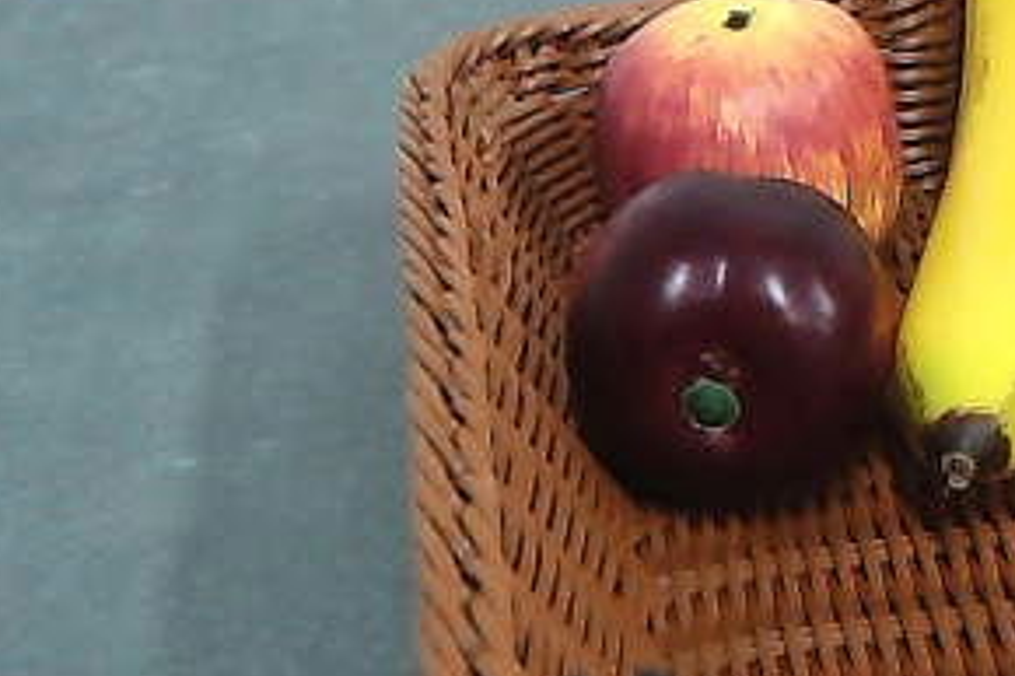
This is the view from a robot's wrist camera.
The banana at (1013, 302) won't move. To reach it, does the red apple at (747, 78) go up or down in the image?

down

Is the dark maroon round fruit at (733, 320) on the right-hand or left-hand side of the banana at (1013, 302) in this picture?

left

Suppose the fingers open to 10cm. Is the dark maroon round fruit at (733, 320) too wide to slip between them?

No.

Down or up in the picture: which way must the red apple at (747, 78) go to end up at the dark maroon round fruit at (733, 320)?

down

